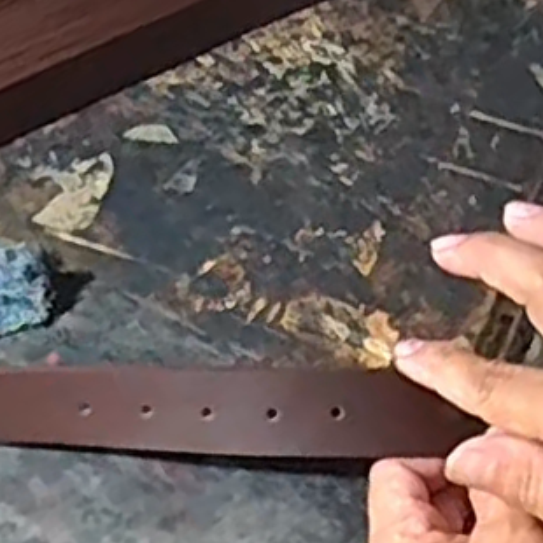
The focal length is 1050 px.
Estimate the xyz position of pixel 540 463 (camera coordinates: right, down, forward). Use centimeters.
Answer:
(9.2, 6.5, 35.8)

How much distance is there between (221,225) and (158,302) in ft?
0.179

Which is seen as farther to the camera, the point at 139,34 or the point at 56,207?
the point at 139,34

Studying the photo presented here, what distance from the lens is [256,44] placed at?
1.956ft

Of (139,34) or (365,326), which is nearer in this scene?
(365,326)

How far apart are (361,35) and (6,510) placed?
1.076 feet

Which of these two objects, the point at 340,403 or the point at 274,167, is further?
the point at 274,167

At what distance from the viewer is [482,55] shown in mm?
583

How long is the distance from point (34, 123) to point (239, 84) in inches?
4.42

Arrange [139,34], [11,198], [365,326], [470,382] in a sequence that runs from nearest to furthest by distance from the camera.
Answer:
[470,382] < [365,326] < [11,198] < [139,34]

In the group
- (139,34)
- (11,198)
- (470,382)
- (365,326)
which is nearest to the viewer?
(470,382)

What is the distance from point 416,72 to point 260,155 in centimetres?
10.5

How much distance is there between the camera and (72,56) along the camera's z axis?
56.5 cm

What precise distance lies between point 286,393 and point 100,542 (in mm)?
96

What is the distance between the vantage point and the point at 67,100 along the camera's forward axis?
22.25 inches

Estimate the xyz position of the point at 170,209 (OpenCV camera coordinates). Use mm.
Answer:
(-50, -31, 523)

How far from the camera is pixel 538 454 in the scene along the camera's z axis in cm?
35.8

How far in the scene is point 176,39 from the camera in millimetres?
588

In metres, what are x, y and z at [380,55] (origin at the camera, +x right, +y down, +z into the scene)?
(0.061, -0.121, 0.586)

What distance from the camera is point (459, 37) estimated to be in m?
0.594

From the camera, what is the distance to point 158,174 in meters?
0.538

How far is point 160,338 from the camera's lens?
1.559 ft

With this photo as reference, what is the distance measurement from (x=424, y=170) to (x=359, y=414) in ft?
0.577
